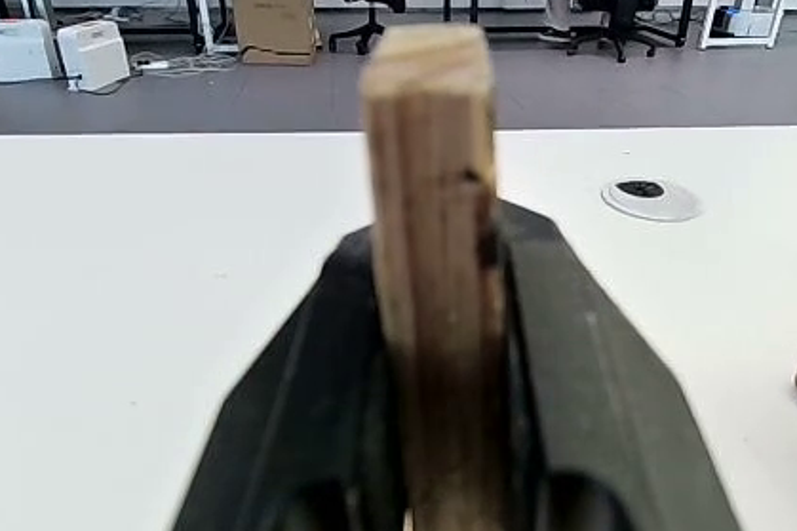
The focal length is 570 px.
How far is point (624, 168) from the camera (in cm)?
37.0
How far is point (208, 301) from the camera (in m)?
0.248
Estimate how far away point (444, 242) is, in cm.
6.1
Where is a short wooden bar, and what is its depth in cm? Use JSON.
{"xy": [434, 288], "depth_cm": 6.2}
